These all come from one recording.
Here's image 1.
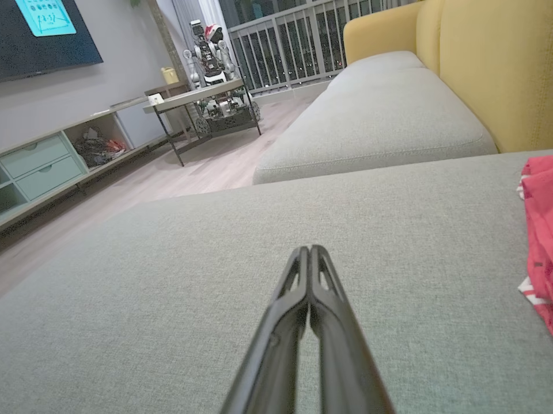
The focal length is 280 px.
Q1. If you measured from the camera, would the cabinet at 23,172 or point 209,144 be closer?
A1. cabinet at 23,172

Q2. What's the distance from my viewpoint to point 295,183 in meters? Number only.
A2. 0.47

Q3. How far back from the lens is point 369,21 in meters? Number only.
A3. 2.44

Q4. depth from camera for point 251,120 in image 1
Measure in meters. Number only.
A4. 3.04

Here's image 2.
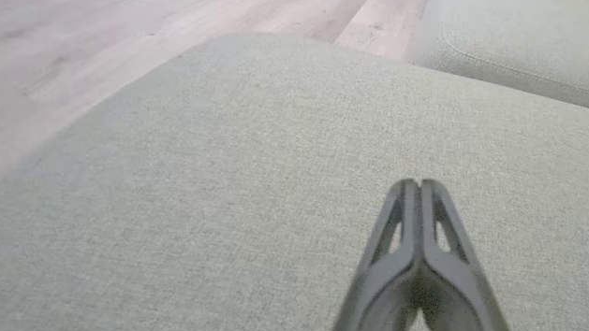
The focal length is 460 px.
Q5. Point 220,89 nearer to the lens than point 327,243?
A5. no

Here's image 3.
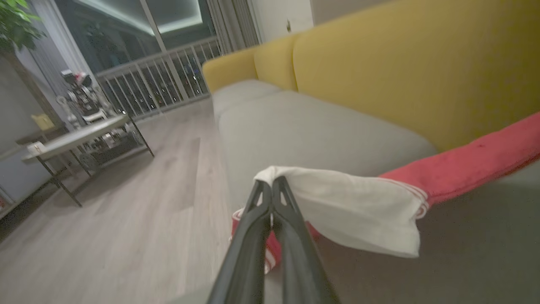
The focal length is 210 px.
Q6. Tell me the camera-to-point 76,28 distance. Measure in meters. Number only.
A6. 2.77

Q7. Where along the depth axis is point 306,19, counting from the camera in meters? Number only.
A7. 1.62

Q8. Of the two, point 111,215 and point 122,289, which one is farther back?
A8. point 111,215

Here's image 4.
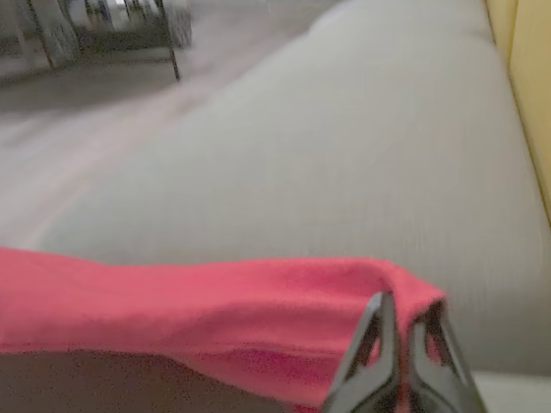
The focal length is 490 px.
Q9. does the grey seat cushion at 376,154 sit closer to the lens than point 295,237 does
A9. no

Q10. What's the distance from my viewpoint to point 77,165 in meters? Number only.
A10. 1.63

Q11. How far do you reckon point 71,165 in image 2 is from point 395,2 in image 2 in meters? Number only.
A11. 1.86

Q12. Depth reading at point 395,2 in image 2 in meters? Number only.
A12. 1.94

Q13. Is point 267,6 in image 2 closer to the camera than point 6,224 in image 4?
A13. no

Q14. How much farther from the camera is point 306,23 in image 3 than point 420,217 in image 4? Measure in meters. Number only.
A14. 1.16

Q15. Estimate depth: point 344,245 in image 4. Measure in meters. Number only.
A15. 0.46

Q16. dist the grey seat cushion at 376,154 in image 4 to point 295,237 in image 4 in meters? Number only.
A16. 0.19

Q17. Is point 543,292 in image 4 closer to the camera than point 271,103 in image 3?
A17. yes

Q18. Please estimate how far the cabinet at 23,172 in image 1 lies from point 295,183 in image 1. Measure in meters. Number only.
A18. 2.12

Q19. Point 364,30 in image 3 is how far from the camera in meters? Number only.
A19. 0.72

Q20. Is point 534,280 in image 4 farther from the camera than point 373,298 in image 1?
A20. yes

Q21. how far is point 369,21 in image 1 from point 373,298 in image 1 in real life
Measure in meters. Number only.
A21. 2.86

